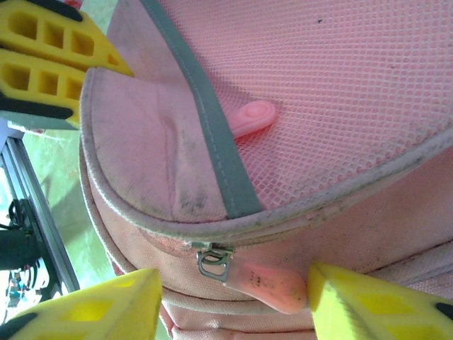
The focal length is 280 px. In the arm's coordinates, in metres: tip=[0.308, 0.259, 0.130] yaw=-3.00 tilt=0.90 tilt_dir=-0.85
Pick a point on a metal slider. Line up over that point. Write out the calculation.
Metal slider: at (211, 261)
Going straight down, the gripper lands at: (233, 278)
Gap right in the picture ~ 0.000 m
Gap up in the picture ~ 0.006 m
Picture right, in the arm's axes = (cos(yaw), sin(yaw)) = (cos(-3.00), sin(-3.00)) = (-0.990, -0.141)
Picture up, in the arm's axes = (-sin(yaw), cos(yaw)) = (0.141, -0.990)
Move = gap right * picture right + gap up * picture up = 0.000 * (-0.990, -0.141) + 0.006 * (0.141, -0.990) = (0.001, -0.006) m
Goal = tip + move = (0.308, 0.259) + (0.001, -0.006) = (0.309, 0.253) m
Distance to move = sqrt(0.001**2 + (-0.006)**2) = 0.006 m
Lined up already (within 0.02 m)? 0.006 < 0.02, so yes
